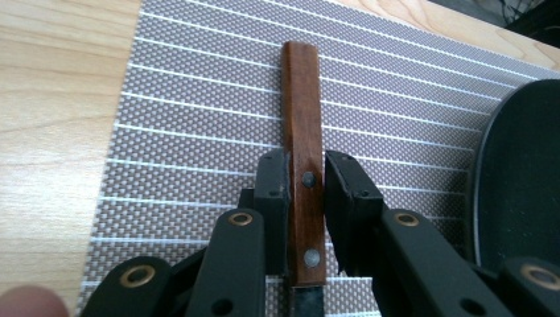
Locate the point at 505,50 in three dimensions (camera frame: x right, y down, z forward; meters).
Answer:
(0.162, -0.077, 0.203)

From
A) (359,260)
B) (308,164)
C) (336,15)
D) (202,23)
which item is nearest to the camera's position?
(359,260)

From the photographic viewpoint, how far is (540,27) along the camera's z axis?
1058 mm

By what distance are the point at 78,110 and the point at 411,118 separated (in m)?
0.150

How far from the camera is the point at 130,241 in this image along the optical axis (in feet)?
0.304

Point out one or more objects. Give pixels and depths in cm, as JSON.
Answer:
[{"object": "striped placemat", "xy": [198, 132], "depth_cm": 11.1}, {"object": "knife", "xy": [304, 132], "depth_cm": 10.2}]

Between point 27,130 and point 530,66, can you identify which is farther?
point 530,66

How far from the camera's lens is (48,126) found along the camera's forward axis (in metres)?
0.095

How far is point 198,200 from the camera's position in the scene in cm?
10.3

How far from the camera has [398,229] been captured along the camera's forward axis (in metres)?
0.065

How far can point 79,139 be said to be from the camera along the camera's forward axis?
0.317ft

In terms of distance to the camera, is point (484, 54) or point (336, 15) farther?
point (484, 54)

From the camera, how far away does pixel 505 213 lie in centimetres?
13.8

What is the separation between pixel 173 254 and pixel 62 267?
31mm

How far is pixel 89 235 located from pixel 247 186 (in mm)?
54

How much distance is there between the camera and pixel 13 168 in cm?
8.8

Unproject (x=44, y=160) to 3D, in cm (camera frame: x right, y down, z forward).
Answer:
(-7.6, 0.1, 9.1)

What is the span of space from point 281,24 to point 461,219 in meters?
0.132
